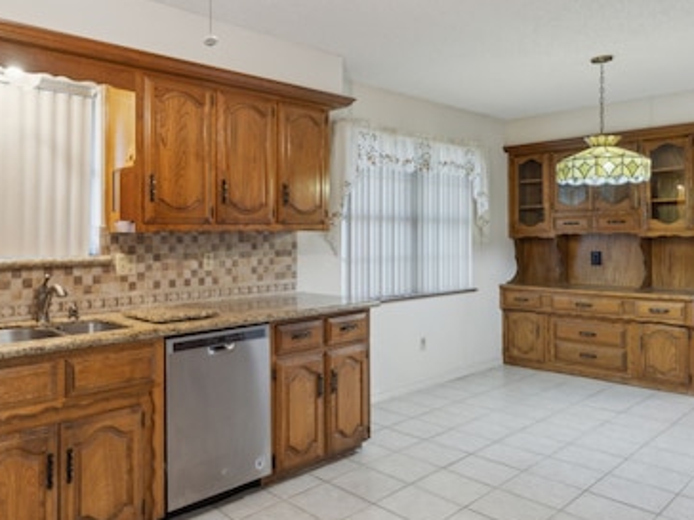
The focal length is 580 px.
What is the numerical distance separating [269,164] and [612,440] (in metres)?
2.82

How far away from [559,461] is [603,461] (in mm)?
255

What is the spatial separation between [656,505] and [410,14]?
276 centimetres

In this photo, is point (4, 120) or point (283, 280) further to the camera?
point (283, 280)

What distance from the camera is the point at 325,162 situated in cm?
368

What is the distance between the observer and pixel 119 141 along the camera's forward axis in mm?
2817

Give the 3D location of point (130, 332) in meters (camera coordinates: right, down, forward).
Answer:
(-0.93, 0.31, 2.37)

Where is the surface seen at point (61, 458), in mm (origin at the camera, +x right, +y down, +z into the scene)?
(-1127, 785, 2170)

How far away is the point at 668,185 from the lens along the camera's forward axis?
18.1 feet

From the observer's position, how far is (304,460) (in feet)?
10.6

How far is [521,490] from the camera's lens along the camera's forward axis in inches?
129

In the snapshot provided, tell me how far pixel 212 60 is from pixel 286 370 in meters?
1.72

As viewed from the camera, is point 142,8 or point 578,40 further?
point 578,40

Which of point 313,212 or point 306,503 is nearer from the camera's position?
point 306,503

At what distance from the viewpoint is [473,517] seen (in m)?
2.94

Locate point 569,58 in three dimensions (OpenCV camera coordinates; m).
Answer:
(1.44, -1.36, 4.14)

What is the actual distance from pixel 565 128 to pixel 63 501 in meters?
5.33

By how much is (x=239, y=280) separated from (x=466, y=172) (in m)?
2.85

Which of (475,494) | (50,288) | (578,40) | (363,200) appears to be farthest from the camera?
(363,200)

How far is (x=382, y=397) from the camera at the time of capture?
475 centimetres

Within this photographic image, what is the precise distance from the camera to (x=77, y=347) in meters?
2.17

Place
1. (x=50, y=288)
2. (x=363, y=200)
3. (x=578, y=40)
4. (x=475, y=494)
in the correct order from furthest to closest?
1. (x=363, y=200)
2. (x=578, y=40)
3. (x=475, y=494)
4. (x=50, y=288)

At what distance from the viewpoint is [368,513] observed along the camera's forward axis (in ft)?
9.48
